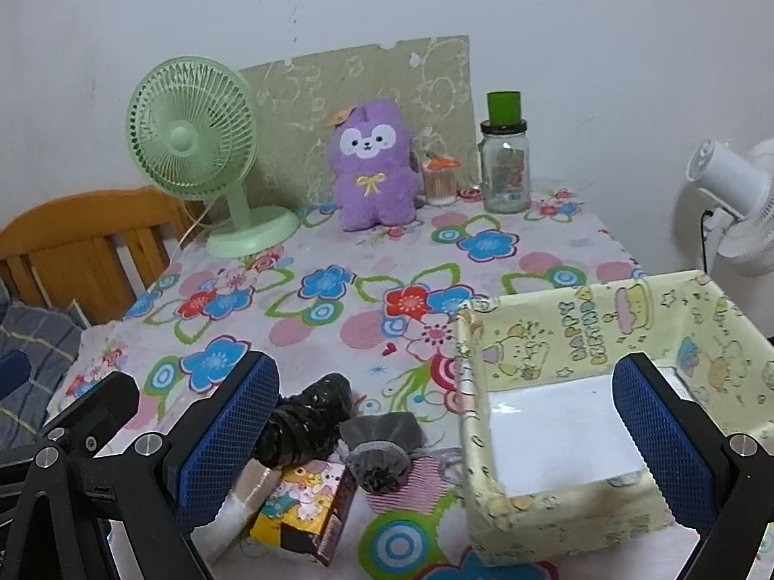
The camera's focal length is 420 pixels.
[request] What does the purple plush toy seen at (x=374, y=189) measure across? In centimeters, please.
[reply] 12.4 cm
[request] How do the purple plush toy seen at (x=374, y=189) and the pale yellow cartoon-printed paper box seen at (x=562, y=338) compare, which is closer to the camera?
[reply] It's the pale yellow cartoon-printed paper box.
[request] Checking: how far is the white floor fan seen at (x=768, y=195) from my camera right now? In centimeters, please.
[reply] The camera is 59.1 cm from the white floor fan seen at (x=768, y=195).
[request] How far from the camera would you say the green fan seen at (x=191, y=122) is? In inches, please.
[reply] Around 18.5 in.
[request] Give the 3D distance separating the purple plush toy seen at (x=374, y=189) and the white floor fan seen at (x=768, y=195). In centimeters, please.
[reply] About 70.4 cm, straight-line.
